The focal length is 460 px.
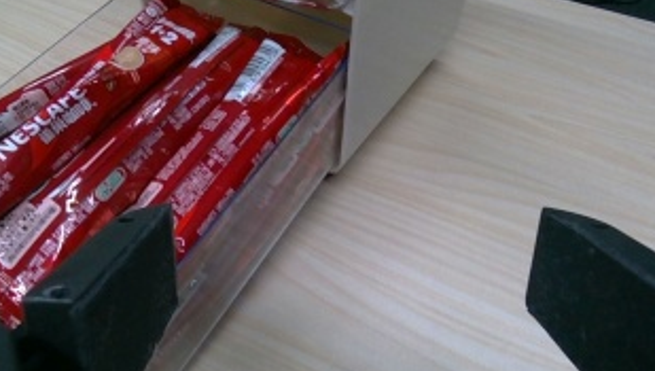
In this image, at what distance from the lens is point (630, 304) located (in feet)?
0.239

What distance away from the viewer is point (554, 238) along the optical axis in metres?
0.091

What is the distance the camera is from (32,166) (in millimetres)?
166

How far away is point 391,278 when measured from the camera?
0.218 meters

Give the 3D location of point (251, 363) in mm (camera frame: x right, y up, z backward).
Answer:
(-32, -74, -189)

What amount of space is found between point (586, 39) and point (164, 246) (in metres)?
0.376

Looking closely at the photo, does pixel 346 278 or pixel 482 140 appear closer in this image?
pixel 346 278

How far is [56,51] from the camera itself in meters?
0.199

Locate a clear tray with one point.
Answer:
[251, 246]

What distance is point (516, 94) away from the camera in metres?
0.313

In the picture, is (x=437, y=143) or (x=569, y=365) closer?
(x=569, y=365)

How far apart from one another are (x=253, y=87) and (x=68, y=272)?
0.417 feet

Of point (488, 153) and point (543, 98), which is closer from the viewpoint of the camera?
point (488, 153)

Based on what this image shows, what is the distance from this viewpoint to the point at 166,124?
0.562 feet

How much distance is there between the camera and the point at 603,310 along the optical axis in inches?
3.09

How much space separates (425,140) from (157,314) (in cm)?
22.1

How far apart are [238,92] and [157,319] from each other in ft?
0.378

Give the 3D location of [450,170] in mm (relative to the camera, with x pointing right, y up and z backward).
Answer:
(69, 8, -265)
